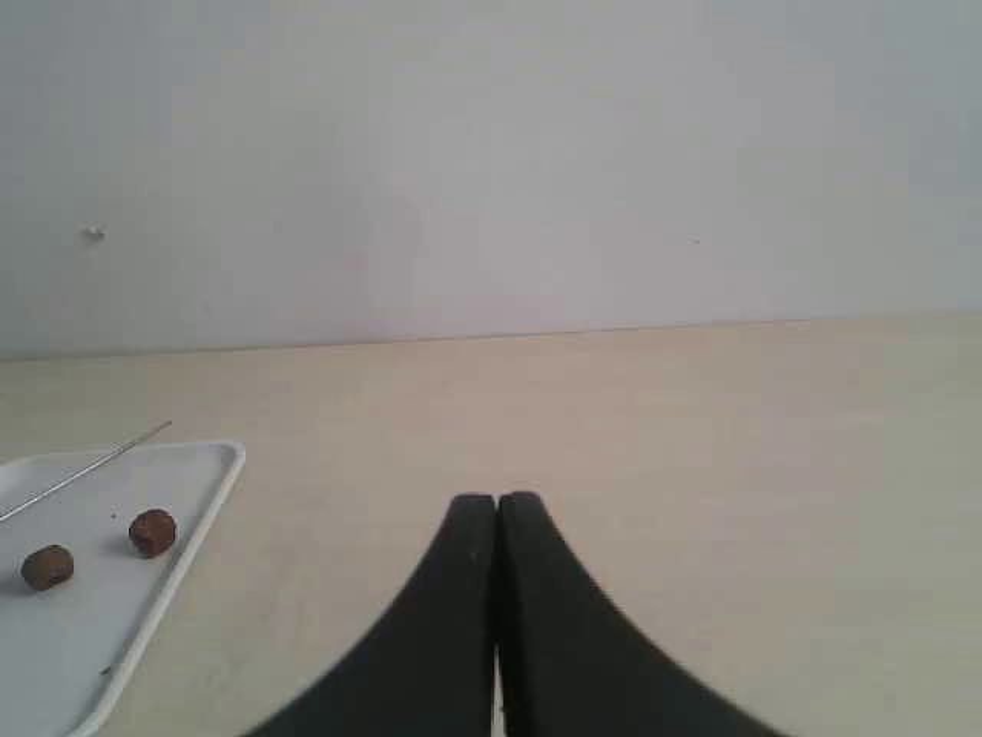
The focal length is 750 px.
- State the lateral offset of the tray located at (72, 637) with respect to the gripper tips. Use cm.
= left 21.4
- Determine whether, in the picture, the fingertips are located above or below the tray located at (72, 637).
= above
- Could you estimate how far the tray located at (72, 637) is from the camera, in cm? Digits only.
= 39.5
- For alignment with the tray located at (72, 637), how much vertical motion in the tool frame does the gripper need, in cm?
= down 21.0
